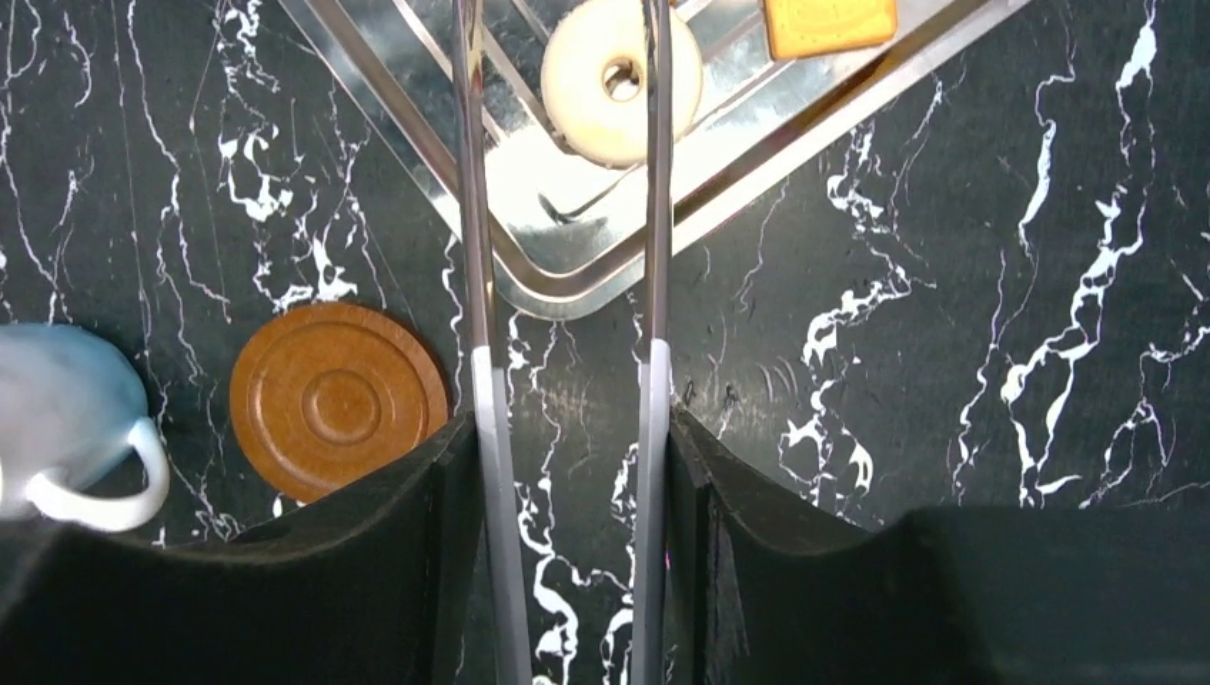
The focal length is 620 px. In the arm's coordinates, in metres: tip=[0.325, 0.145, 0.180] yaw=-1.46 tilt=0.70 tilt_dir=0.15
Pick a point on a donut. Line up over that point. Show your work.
Donut: at (594, 60)
Spot straight below the gripper: (596, 327)
Gap right in the image ≈ 0.000 m
Gap up in the image ≈ 0.118 m
Image right, in the arm's axes = (cos(yaw), sin(yaw)) = (cos(-1.46), sin(-1.46)) = (0.111, -0.994)
Image up, in the arm's axes = (-sin(yaw), cos(yaw)) = (0.994, 0.111)
Move = gap right · image right + gap up · image up = 0.000 · (0.111, -0.994) + 0.118 · (0.994, 0.111) = (0.117, 0.013) m
New position = tip + move = (0.325, 0.145) + (0.117, 0.013) = (0.442, 0.158) m
Length of the move = √(0.117² + 0.013²) = 0.118 m
Already lined up (within 0.02 m)? 0.118 ≥ 0.02, so no
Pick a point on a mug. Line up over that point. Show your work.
Mug: at (73, 398)
Spot straight below the gripper: (596, 327)
Gap right in the image ≈ -0.229 m
Gap up in the image ≈ -0.025 m
Image right, in the arm's axes = (cos(yaw), sin(yaw)) = (cos(-1.46), sin(-1.46)) = (0.111, -0.994)
Image up, in the arm's axes = (-sin(yaw), cos(yaw)) = (0.994, 0.111)
Move = gap right · image right + gap up · image up = -0.229 · (0.111, -0.994) + (-0.025) · (0.994, 0.111) = (-0.050, 0.225) m
New position = tip + move = (0.325, 0.145) + (-0.050, 0.225) = (0.275, 0.370) m
Length of the move = √((-0.050)² + 0.225²) = 0.230 m
Already lined up (within 0.02 m)? 0.230 ≥ 0.02, so no
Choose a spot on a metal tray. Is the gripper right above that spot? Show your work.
Metal tray: at (779, 107)
Spot straight below the gripper: (596, 327)
Gap right in the image ≈ 0.086 m
Gap up in the image ≈ 0.105 m
Image right, in the arm's axes = (cos(yaw), sin(yaw)) = (cos(-1.46), sin(-1.46)) = (0.111, -0.994)
Image up, in the arm's axes = (-sin(yaw), cos(yaw)) = (0.994, 0.111)
Move = gap right · image right + gap up · image up = 0.086 · (0.111, -0.994) + 0.105 · (0.994, 0.111) = (0.114, -0.074) m
New position = tip + move = (0.325, 0.145) + (0.114, -0.074) = (0.439, 0.071) m
Length of the move = √(0.114² + (-0.074)²) = 0.136 m
Lined up (within 0.02 m)? 0.136 ≥ 0.02, so no
